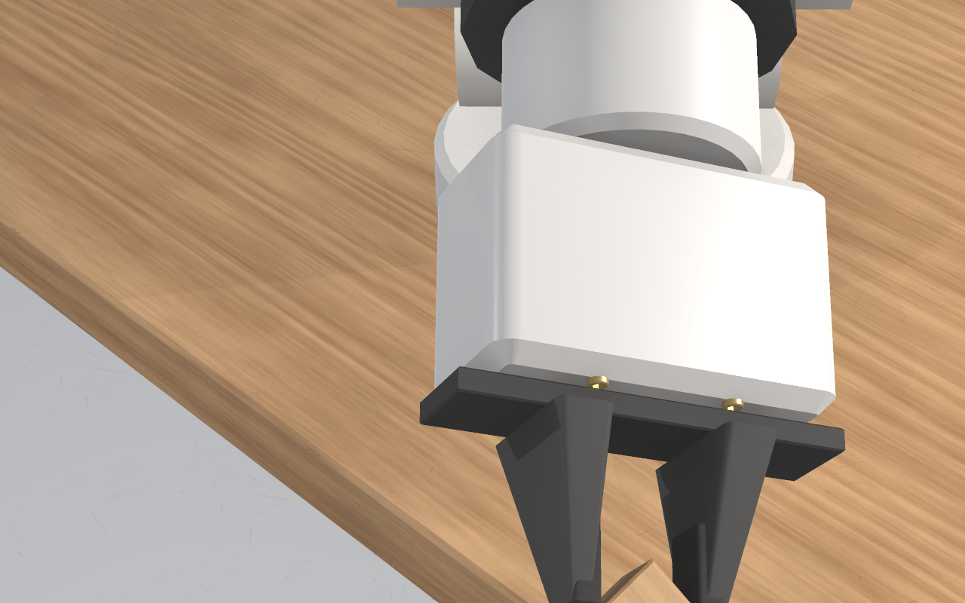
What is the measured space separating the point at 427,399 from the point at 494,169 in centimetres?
5.5

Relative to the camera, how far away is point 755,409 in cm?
52.0

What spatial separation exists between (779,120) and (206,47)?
280 mm

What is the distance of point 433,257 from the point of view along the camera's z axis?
34.98 inches

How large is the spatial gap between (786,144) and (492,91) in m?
0.129

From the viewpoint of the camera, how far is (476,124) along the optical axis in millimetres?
903

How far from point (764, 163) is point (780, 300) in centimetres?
35.7

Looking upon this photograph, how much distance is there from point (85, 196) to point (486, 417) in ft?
1.493

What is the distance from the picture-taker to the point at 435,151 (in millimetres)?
894

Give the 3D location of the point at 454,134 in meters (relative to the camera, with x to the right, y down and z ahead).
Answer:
(-0.011, -0.066, 0.897)

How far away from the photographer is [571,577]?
1.622 ft

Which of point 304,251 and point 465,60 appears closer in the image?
point 465,60

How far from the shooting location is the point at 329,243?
2.945 feet

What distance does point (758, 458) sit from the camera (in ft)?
1.681

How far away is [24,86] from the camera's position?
1.004 m

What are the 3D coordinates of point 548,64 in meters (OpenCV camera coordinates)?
(0.016, -0.056, 0.534)

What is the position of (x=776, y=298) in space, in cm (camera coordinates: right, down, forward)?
(6.8, -0.1, 52.5)

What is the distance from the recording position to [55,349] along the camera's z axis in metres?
2.147

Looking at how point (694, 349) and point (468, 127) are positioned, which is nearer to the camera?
point (694, 349)

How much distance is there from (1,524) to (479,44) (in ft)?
4.770

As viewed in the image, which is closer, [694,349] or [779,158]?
[694,349]

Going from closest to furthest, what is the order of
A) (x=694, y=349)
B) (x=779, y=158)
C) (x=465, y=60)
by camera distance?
1. (x=694, y=349)
2. (x=465, y=60)
3. (x=779, y=158)

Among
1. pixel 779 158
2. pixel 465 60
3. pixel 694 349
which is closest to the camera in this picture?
pixel 694 349
